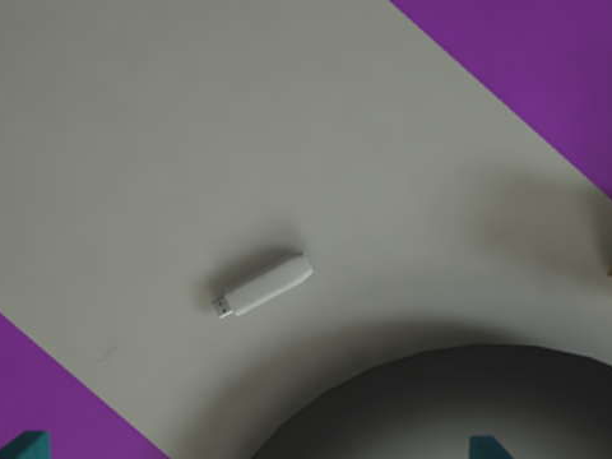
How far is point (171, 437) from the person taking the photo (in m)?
0.252

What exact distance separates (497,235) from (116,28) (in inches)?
7.30

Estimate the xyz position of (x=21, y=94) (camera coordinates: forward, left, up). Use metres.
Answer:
(0.242, 0.123, 0.058)

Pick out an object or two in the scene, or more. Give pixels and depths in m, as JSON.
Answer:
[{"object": "plug", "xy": [263, 284], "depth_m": 0.238}]

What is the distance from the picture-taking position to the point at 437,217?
0.795 feet

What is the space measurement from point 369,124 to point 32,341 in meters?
0.177

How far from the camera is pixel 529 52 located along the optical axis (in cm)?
23.7

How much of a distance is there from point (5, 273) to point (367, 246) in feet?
0.525

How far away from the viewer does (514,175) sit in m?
0.240

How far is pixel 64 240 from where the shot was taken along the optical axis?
24.6cm

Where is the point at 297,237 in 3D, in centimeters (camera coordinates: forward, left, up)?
(24.4, 0.4, -0.4)

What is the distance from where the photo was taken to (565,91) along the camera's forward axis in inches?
9.38

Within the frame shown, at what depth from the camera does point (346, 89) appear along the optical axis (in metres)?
0.239

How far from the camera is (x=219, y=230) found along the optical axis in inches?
9.63

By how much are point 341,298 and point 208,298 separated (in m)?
0.058
